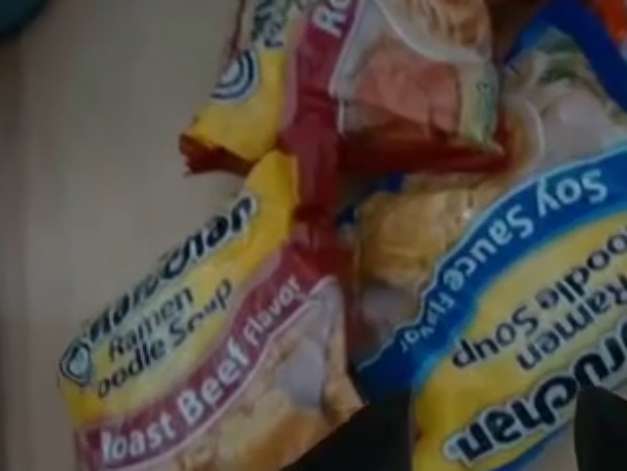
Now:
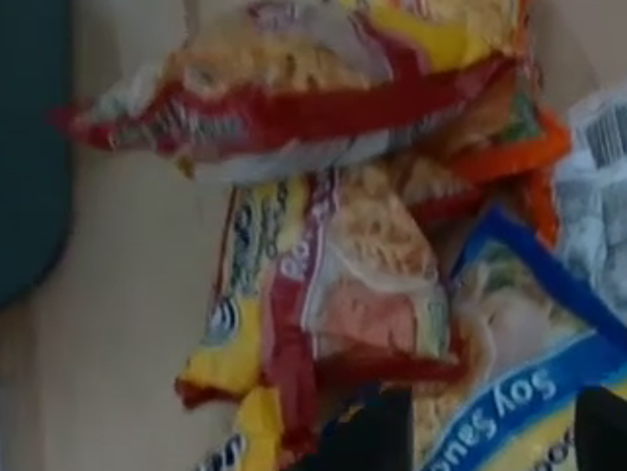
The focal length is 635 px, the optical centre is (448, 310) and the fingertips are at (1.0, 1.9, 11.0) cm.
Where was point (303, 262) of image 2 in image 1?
[341, 13]
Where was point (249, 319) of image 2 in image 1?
[270, 75]
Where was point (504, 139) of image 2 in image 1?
out of view
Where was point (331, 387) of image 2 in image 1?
[352, 172]
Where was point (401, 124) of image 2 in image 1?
out of view
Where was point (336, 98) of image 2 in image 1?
out of view
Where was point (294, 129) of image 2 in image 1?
out of view
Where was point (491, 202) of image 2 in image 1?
out of view
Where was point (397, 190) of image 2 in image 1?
out of view
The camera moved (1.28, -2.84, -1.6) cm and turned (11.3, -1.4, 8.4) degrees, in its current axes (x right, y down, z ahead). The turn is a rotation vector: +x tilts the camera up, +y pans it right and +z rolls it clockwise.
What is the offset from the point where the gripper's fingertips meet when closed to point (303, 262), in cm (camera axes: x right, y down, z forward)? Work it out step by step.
In image 1: (341, 13)
Lens distortion: small
With the camera's turn undone = (341, 13) rotated by (-11.3, 1.4, -8.4) degrees = (333, 171)
Shift in y = 171 - 262 = -91 px
Pixels from centre = 171 - 310 = -139 px
Depth = (focal length · move down - pixels from centre · move ahead) / shift = (635 · (-2.84) - (-139) · (-1.6)) / (-91) = (-1803.4 - 222.4) / (-91) = -2025.8 / (-91) = 22.3 cm
Right of the camera = (x - centre x) · depth / focal length = (303 - 448) · 22.3 / 635 = -5.1 cm
Down from the camera = (y - centre y) · depth / focal length = (262 - 310) · 22.3 / 635 = -1.7 cm
From the fingertips = (right, down, depth) - fingertips = (-5.1, -1.7, 22.3) - (1.0, 1.9, 11.0) = (-6.1, -3.6, 11.3) cm
If I closed now, would that point be between the fingertips? no
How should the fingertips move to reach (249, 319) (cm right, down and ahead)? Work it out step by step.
In image 1: (270, 75)
Lens distortion: small
With the camera's turn undone = (270, 75) rotated by (-11.3, 1.4, -8.4) degrees = (273, 235)
Shift in y = 235 - 319 = -84 px
Pixels from centre = 235 - 310 = -75 px
Depth = (focal length · move down - pixels from centre · move ahead) / shift = (635 · (-2.84) - (-75) · (-1.6)) / (-84) = (-1803.4 - 120) / (-84) = -1923.4 / (-84) = 22.9 cm
Right of the camera = (x - centre x) · depth / focal length = (249 - 448) · 22.9 / 635 = -7.2 cm
Down from the camera = (y - centre y) · depth / focal length = (319 - 310) · 22.9 / 635 = 0.3 cm
From the fingertips = (right, down, depth) - fingertips = (-7.2, 0.3, 22.9) - (1.0, 1.9, 11.0) = (-8.2, -1.6, 11.9) cm
If I closed now, would that point be between the fingertips? no
